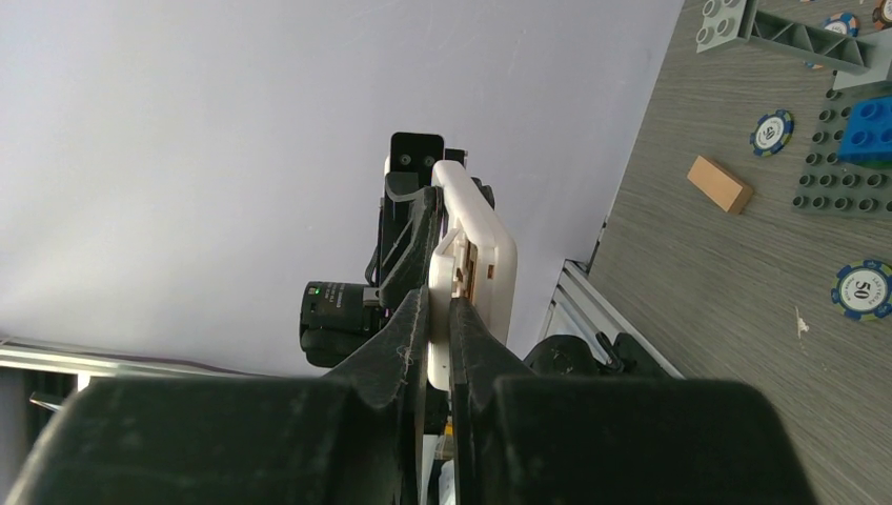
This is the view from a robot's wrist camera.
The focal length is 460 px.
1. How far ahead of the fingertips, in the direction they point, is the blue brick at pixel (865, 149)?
About 0.133 metres, forward only.
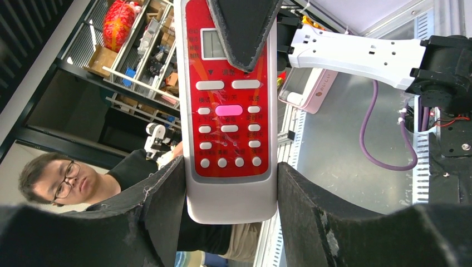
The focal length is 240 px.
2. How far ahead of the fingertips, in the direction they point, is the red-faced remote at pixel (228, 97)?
About 0.014 metres, forward only.
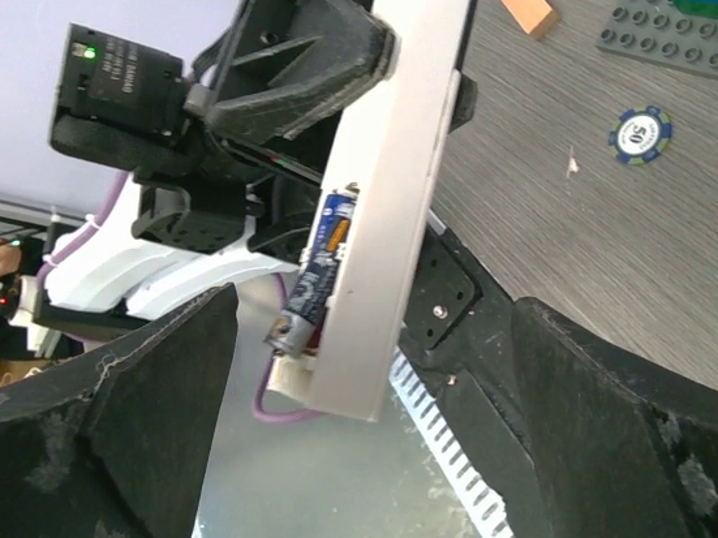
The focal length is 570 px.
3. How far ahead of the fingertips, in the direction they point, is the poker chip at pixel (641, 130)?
About 0.206 metres, forward only.
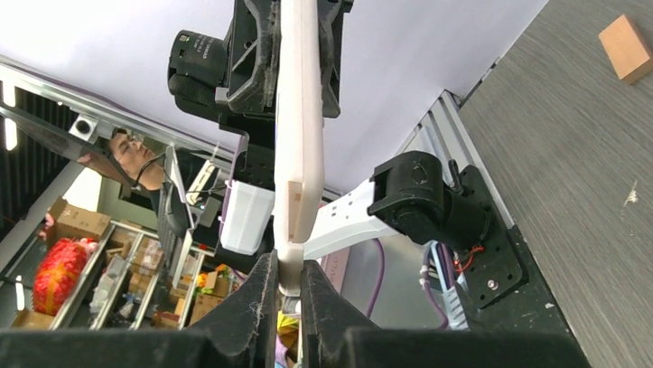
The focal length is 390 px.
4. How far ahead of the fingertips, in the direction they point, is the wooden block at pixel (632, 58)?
About 0.259 metres, forward only.
